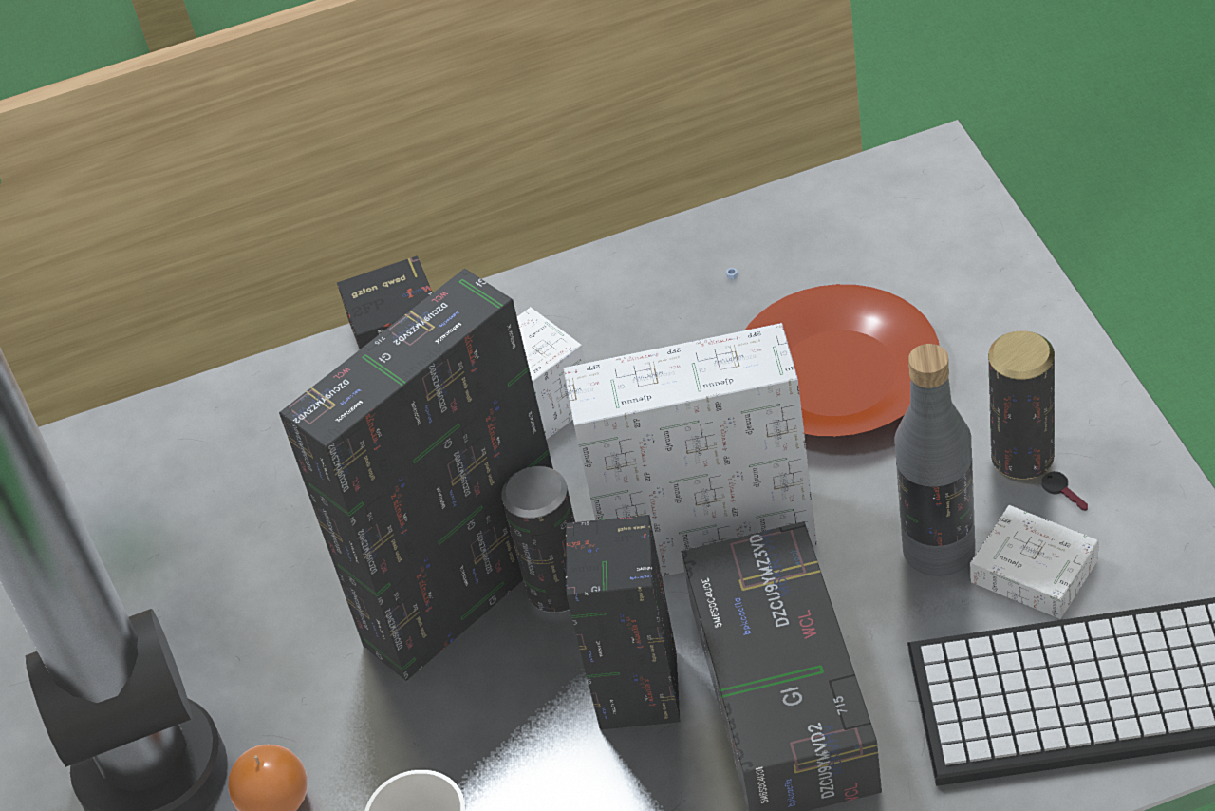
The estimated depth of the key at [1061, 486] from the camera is 2.0 meters.
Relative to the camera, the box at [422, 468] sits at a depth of 1.8 meters.
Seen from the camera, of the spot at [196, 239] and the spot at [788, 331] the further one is the spot at [196, 239].
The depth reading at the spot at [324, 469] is 1.8 meters.
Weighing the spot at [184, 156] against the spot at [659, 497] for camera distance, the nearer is the spot at [659, 497].
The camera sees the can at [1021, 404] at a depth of 1.9 meters.
